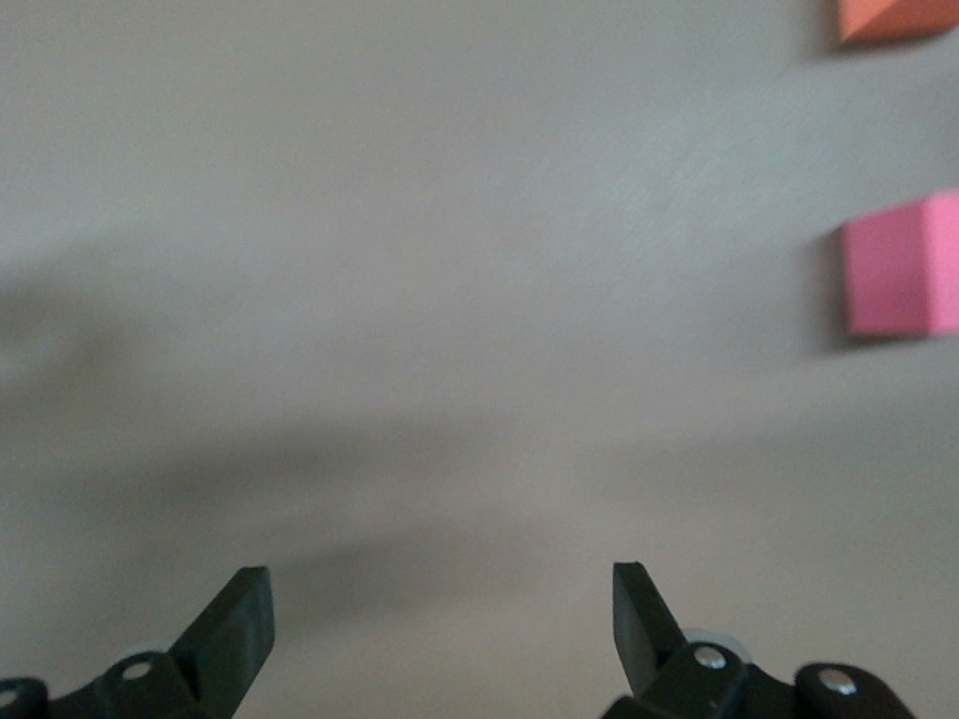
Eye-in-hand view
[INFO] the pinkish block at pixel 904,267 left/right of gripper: right
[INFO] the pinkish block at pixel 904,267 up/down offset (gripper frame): up by 9 cm
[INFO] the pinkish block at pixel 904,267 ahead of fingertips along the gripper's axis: 11 cm
